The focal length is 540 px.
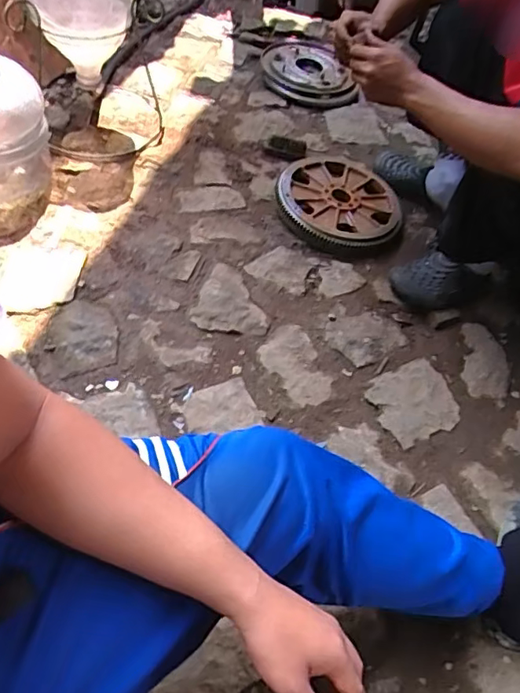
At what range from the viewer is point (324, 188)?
1312 millimetres

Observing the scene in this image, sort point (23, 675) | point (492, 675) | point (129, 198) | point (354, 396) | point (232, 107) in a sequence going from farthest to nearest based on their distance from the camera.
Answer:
point (232, 107) > point (129, 198) > point (354, 396) > point (492, 675) > point (23, 675)

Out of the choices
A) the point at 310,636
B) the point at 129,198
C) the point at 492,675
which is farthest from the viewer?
the point at 129,198

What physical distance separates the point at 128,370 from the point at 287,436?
0.514m

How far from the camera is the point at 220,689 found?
72.4 cm

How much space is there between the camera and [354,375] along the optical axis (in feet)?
3.499

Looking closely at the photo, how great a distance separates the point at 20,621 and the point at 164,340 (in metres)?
0.683

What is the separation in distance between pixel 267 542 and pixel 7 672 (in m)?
0.234

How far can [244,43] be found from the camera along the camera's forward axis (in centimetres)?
174.7

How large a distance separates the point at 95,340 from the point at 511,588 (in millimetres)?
806

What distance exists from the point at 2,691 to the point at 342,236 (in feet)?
3.505

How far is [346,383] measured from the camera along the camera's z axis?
3.464 feet

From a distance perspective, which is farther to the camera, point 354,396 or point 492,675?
point 354,396

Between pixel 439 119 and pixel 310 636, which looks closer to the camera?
pixel 310 636

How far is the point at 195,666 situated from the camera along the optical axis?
2.391 ft

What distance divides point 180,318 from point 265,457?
597 mm

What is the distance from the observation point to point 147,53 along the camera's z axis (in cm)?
162.3

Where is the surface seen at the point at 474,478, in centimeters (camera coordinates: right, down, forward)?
(38.6, 23.8, 96.5)

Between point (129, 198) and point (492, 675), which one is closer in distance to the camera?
point (492, 675)

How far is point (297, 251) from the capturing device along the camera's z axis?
126.1cm

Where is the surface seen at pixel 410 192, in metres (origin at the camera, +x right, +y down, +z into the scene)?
(0.384, -0.392, 1.372)

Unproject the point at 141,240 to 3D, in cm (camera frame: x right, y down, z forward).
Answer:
(-27.0, -24.1, 122.7)

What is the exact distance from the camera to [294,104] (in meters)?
1.601
